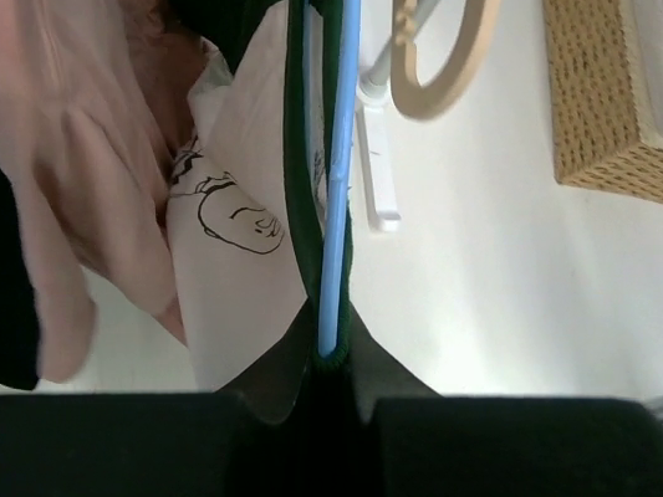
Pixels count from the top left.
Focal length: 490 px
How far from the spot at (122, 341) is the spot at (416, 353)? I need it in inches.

12.5 inches

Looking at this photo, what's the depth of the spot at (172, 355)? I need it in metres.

0.469 metres

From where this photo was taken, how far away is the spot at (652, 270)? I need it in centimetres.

71.9 centimetres

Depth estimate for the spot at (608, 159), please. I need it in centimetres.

62.0 centimetres

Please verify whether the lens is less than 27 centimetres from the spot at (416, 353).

no

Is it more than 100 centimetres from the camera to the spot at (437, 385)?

no

